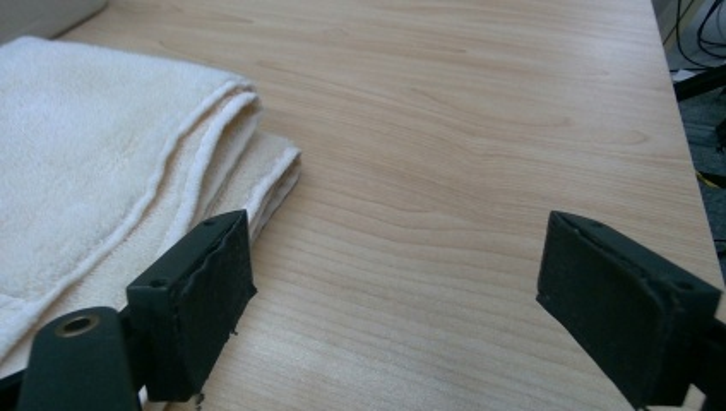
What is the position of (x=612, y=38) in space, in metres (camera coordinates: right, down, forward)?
(0.188, -0.125, 0.278)

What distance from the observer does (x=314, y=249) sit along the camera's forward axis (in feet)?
0.567

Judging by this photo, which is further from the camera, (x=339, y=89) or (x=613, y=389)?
(x=339, y=89)

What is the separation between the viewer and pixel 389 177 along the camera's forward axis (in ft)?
0.652

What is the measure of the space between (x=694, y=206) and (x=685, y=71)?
142.4cm

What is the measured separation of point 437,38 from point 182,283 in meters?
0.274

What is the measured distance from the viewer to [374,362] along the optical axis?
0.463ft

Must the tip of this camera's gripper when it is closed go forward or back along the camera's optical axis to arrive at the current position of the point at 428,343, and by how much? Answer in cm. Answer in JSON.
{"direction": "forward", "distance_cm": 3.2}

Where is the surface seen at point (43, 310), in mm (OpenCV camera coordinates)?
(-104, 34, 120)

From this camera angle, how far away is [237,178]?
6.39 inches

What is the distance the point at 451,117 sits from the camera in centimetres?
22.7

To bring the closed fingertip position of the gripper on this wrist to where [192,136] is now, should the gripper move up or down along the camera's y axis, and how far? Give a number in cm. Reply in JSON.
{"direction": "up", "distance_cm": 3.5}

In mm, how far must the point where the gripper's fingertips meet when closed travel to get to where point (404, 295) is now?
56

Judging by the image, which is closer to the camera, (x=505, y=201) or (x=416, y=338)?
(x=416, y=338)

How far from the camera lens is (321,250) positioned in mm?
172

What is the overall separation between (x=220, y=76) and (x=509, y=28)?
23.2 centimetres

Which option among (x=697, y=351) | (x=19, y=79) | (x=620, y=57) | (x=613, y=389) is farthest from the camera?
(x=620, y=57)

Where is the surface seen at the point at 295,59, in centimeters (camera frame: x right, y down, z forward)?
(-4.9, -10.7, 27.1)

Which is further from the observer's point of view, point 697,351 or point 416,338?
point 416,338

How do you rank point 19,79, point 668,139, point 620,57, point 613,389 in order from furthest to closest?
point 620,57 → point 668,139 → point 19,79 → point 613,389

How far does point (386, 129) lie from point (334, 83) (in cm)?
5.8

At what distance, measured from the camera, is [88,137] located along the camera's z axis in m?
0.156

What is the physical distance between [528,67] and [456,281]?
17.8cm

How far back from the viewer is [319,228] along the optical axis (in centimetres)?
18.0

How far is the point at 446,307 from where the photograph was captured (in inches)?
6.05

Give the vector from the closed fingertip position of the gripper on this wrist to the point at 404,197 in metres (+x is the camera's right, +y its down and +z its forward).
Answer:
(0.013, -0.010, 0.077)

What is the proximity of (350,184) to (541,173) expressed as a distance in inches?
4.02
